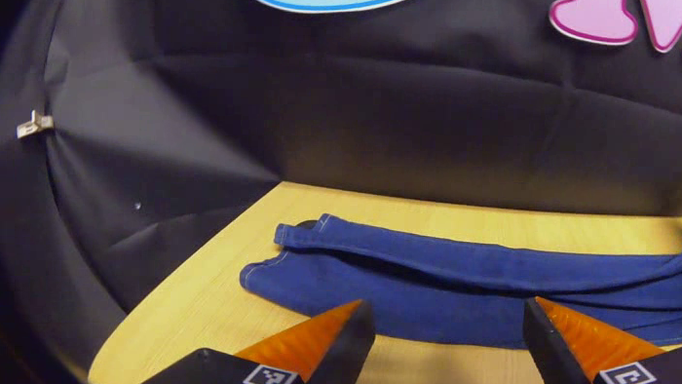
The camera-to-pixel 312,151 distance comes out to 0.518 meters.
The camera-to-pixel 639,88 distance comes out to 0.229 meters.
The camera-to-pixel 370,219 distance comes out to 0.501 meters.
